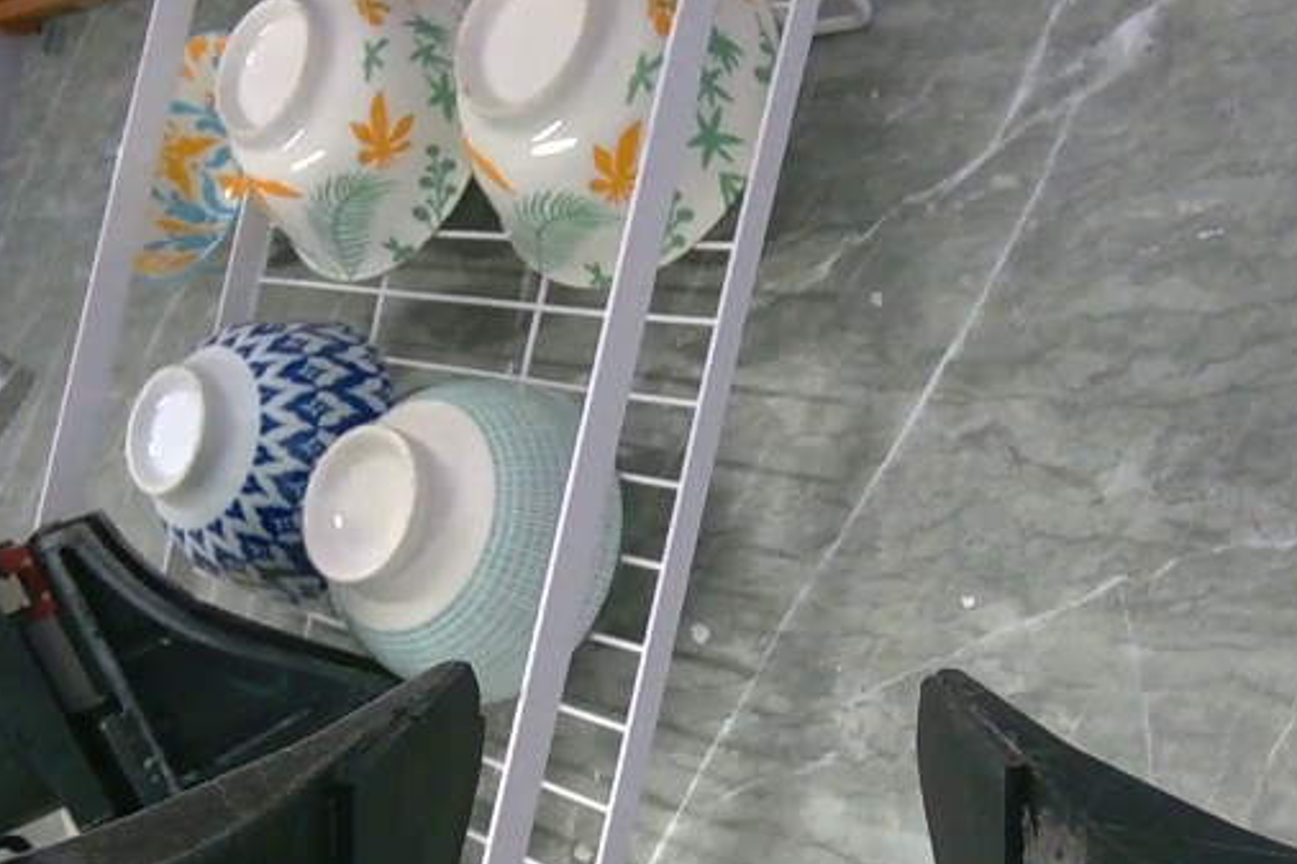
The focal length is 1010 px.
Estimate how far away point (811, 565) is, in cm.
34.2
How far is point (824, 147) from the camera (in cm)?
35.9
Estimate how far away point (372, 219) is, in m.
0.362
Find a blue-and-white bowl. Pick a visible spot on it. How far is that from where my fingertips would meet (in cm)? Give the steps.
Where the fingertips would meet: pixel (716, 676), depth ≈ 14.9 cm
Blue-and-white bowl: pixel (231, 429), depth ≈ 35.5 cm
Forward = object depth - fingertip depth = 35.5 - 14.9 = 20.6 cm
Right of the fingertips ≈ -17.6 cm
Down from the fingertips ≈ -6.4 cm
Total distance = √(forward² + right² + down²) = √(20.6² + (-17.6)² + (-6.4)²) = 27.8 cm
